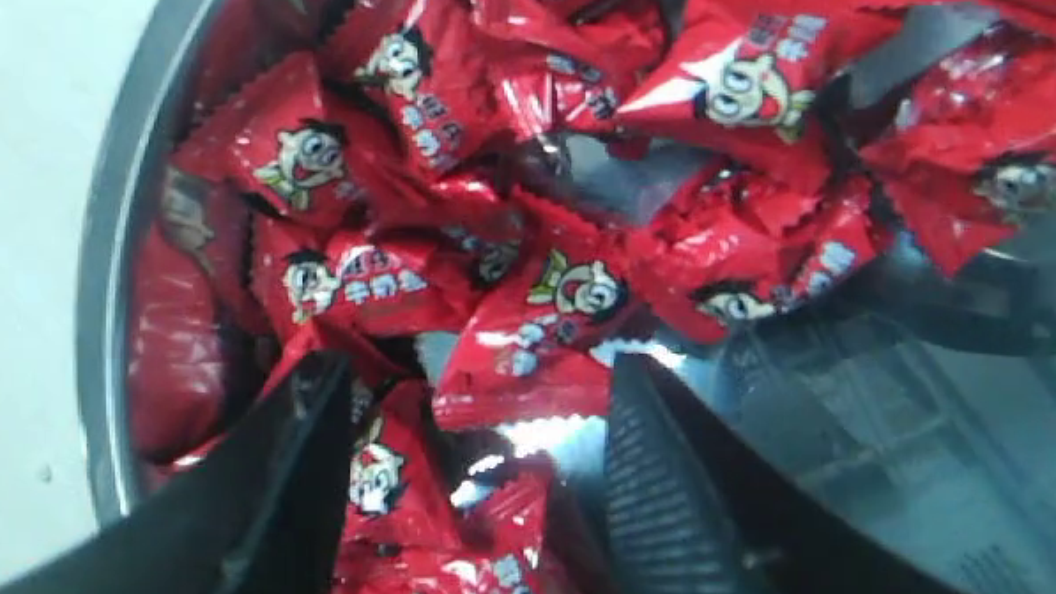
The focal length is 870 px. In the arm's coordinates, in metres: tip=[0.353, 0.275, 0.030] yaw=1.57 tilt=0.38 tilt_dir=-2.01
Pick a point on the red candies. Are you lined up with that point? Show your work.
Red candies: at (545, 322)
Going straight down, the gripper lands at: (516, 369)
Offset right in the picture: about 0.004 m
Offset up in the picture: about 0.008 m
Picture right, in the arm's axes = (cos(yaw), sin(yaw)) = (cos(1.57), sin(1.57)) = (0.001, 1.000)
Picture up, in the arm's axes = (-sin(yaw), cos(yaw)) = (-1.000, 0.001)
Move = offset right * picture right + offset up * picture up = 0.004 * (0.001, 1.000) + 0.008 * (-1.000, 0.001) = (-0.008, 0.004) m
Target = tip + move = (0.353, 0.275) + (-0.008, 0.004) = (0.345, 0.279) m
Distance to move = sqrt((-0.008)^2 + 0.004^2) = 0.009 m
Lined up (within 0.02 m)? 0.009 < 0.02, so yes
